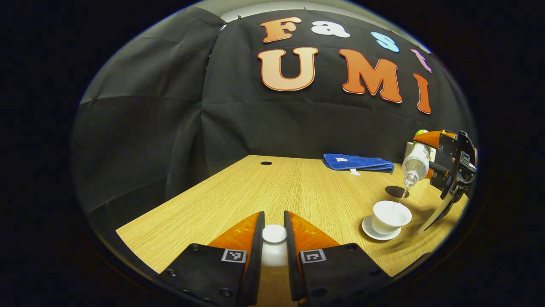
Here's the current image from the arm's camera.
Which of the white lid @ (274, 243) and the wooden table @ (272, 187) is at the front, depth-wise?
the white lid

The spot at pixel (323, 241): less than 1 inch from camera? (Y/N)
N

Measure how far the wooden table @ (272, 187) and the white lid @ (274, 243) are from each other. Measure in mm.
338 millimetres

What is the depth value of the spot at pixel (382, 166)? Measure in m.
0.519 metres

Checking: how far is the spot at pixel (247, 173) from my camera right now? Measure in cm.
55.9 centimetres

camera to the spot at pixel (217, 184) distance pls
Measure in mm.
428 millimetres

